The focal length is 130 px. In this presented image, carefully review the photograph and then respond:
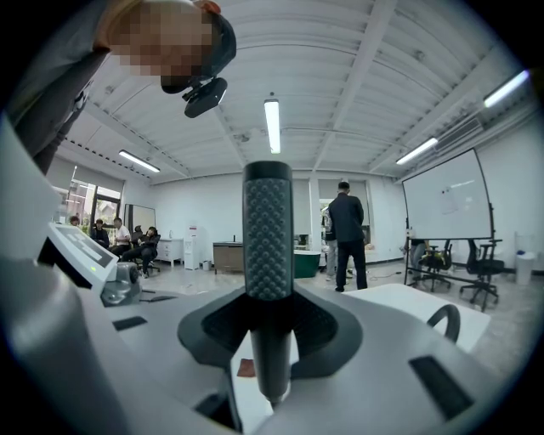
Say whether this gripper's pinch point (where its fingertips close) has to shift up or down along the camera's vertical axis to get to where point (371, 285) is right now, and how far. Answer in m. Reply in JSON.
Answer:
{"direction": "down", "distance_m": 1.117}

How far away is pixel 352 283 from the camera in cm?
199.7

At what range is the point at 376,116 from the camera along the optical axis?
1.50 meters

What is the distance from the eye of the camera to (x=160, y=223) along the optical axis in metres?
3.42

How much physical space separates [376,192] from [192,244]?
17.280 ft

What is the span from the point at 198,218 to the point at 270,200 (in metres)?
3.95

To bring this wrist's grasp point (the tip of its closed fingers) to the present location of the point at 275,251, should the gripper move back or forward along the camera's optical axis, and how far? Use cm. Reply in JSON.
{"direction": "back", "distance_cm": 3.2}

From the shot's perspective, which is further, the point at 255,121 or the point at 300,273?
the point at 300,273

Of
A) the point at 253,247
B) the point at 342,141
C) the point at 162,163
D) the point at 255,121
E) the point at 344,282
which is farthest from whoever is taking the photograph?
the point at 162,163

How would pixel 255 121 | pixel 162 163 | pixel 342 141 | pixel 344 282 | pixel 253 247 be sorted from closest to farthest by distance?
1. pixel 253 247
2. pixel 344 282
3. pixel 255 121
4. pixel 342 141
5. pixel 162 163

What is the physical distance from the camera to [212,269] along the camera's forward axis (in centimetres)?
297.8

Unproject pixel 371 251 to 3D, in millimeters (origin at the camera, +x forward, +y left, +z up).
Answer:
(3000, -2700, -915)

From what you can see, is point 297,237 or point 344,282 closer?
point 344,282

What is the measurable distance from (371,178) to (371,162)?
0.53 metres

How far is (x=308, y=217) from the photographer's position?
350.5 cm

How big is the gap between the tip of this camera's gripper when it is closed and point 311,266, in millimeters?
2717

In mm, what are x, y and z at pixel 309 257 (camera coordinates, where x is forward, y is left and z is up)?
(2537, -755, -806)

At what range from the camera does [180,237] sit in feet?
10.99

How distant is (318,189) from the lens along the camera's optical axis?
3.41 m

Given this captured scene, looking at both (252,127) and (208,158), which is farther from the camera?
(208,158)

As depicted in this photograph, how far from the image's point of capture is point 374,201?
3123 millimetres

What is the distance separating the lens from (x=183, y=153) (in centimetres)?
255.6

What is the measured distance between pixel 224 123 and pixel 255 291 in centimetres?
253.4

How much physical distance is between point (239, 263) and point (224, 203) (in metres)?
1.69

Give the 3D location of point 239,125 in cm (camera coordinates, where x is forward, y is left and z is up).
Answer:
(197.0, 60.6, 167.6)

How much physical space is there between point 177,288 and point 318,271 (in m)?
2.95

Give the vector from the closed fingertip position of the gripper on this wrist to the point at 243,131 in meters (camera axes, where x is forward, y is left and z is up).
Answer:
(1.709, 0.470, 1.466)
